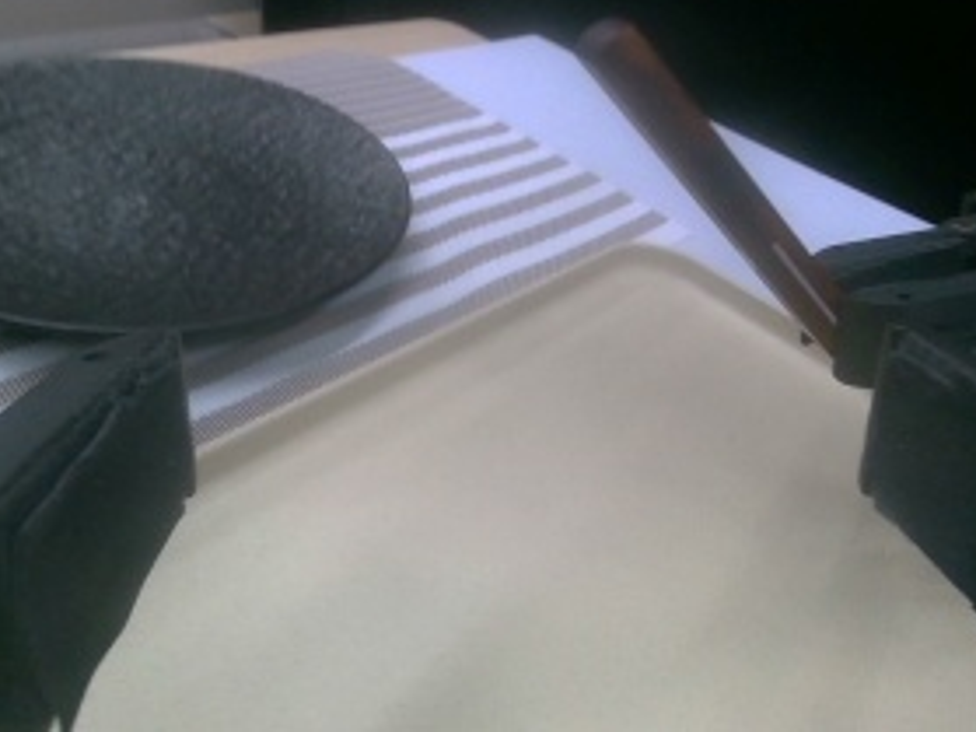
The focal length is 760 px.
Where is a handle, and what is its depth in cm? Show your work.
Position in the image: (704, 155)
Endpoints: (696, 199), (741, 165)
Apparent size = √((741 − 696)² + (199 − 165)²) = 56 px
Physical size ≈ 1.1 cm
Distance from the camera = focal length × physical size ÷ apparent size = 760 × 1.1 ÷ 56 = 14.9 cm
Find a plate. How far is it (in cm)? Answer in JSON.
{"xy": [117, 183], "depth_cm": 31.3}
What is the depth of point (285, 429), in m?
0.225
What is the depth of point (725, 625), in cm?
21.2
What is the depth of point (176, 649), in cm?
17.5
